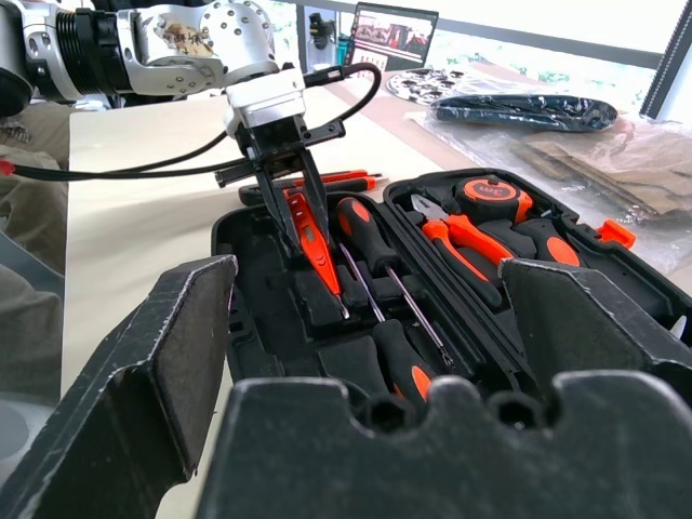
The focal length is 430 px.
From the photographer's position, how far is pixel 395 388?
23.3 cm

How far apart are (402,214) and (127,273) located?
23.1 centimetres

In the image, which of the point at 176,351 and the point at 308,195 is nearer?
the point at 176,351

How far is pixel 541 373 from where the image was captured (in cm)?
8.6

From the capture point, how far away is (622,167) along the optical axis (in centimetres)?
45.1

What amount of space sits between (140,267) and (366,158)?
11.26 inches

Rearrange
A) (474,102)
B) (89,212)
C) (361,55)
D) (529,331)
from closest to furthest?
(529,331), (89,212), (474,102), (361,55)

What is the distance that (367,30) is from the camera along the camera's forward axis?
3.739 feet

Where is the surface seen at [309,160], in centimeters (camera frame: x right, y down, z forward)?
(-2.4, -7.2, 31.6)

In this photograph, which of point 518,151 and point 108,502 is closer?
point 108,502

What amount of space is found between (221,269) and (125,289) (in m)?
0.279

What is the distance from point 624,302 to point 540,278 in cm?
1.9

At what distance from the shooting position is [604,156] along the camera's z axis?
469mm

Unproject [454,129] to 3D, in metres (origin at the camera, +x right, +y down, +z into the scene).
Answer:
(0.146, -0.167, 0.552)

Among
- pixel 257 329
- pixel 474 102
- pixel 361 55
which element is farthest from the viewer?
pixel 361 55

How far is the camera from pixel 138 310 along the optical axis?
6.8 centimetres

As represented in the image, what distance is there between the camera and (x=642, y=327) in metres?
0.062

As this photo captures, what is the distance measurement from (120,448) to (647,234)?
1.500ft

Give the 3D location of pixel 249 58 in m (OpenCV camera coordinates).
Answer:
(-0.065, -0.140, 0.298)

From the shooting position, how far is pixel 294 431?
0.154 ft

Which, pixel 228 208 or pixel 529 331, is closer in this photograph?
pixel 529 331

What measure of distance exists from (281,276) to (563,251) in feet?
0.681

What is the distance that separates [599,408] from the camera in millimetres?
49
